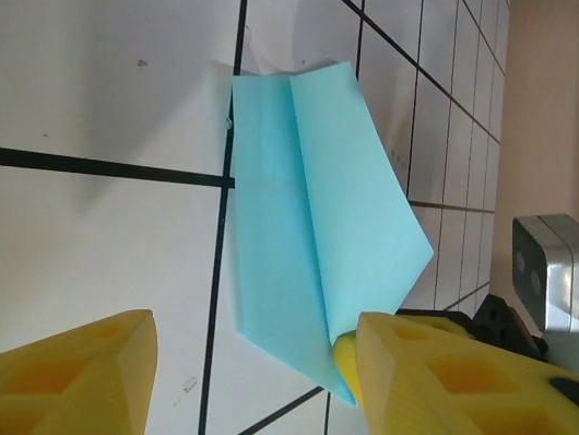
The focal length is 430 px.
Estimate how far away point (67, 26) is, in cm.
10.6
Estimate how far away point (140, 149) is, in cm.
12.6
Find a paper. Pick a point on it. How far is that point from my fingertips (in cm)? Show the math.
Where the fingertips would meet: at (254, 332), depth ≈ 9.4 cm
Paper: at (333, 248), depth ≈ 19.6 cm
Forward = object depth − fingertip depth = 19.6 − 9.4 = 10.2 cm
Right of the fingertips ≈ 3.7 cm
Down from the fingertips ≈ -0.1 cm
Distance = √(forward² + right² + down²) = √(10.2² + 3.7² + (-0.1)²) = 10.9 cm
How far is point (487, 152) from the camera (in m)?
0.553
